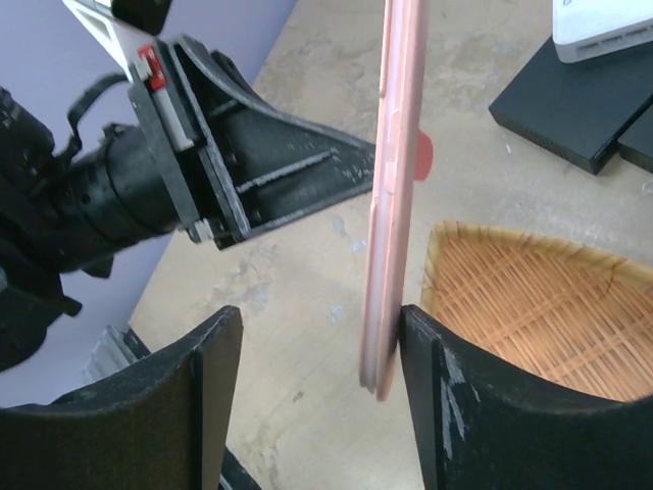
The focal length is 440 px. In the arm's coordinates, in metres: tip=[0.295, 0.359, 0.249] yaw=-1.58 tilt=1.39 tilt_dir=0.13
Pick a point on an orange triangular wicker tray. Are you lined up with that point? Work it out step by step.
Orange triangular wicker tray: at (604, 326)
Where the gripper would land if lowered vertically: (521, 421)
Gap right in the image ~ 0.067 m
Gap up in the image ~ 0.049 m
Image right, in the arm's axes = (cos(yaw), sin(yaw)) = (cos(-1.58), sin(-1.58)) = (-0.009, -1.000)
Image up, in the arm's axes = (-sin(yaw), cos(yaw)) = (1.000, -0.009)
Move = gap right * image right + gap up * image up = 0.067 * (-0.009, -1.000) + 0.049 * (1.000, -0.009) = (0.048, -0.067) m
Target = tip + move = (0.295, 0.359) + (0.048, -0.067) = (0.343, 0.292) m
Length of the move = sqrt(0.048**2 + (-0.067)**2) = 0.082 m
Lined up (within 0.02 m)? 0.082 >= 0.02, so no
